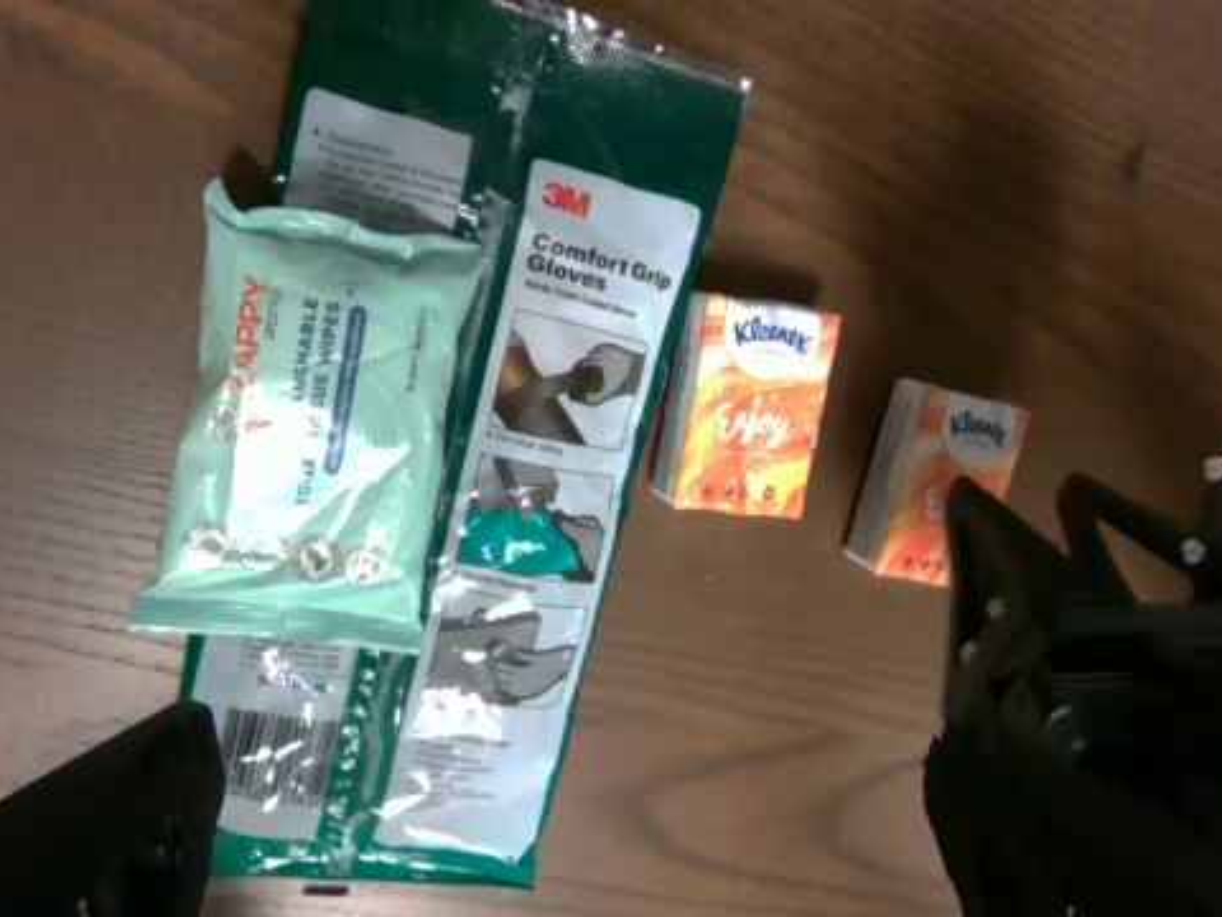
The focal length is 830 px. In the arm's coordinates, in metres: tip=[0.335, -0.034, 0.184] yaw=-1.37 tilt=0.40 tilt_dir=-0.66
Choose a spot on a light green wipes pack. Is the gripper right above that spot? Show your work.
Light green wipes pack: pixel (334, 304)
Spot straight below the gripper: (404, 470)
Gap right in the picture: about -0.019 m
Gap up in the picture: about 0.049 m
Picture right, in the arm's axes = (cos(yaw), sin(yaw)) = (cos(-1.37), sin(-1.37)) = (0.199, -0.980)
Picture up, in the arm's axes = (-sin(yaw), cos(yaw)) = (0.980, 0.199)
Move = gap right * picture right + gap up * picture up = -0.019 * (0.199, -0.980) + 0.049 * (0.980, 0.199) = (0.044, 0.028) m
Target = tip + move = (0.335, -0.034) + (0.044, 0.028) = (0.379, -0.006) m
Distance to move = sqrt(0.044^2 + 0.028^2) = 0.052 m
Lined up (within 0.02 m)? 0.052 >= 0.02, so no
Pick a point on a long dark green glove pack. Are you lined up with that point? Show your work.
Long dark green glove pack: pixel (492, 126)
Spot straight below the gripper: (404, 470)
Gap right in the picture: about 0.031 m
Gap up in the picture: about 0.101 m
Picture right, in the arm's axes = (cos(yaw), sin(yaw)) = (cos(-1.37), sin(-1.37)) = (0.199, -0.980)
Picture up, in the arm's axes = (-sin(yaw), cos(yaw)) = (0.980, 0.199)
Move = gap right * picture right + gap up * picture up = 0.031 * (0.199, -0.980) + 0.101 * (0.980, 0.199) = (0.105, -0.010) m
Target = tip + move = (0.335, -0.034) + (0.105, -0.010) = (0.440, -0.044) m
Distance to move = sqrt(0.105^2 + (-0.010)^2) = 0.105 m
Lined up (within 0.02 m)? 0.105 >= 0.02, so no
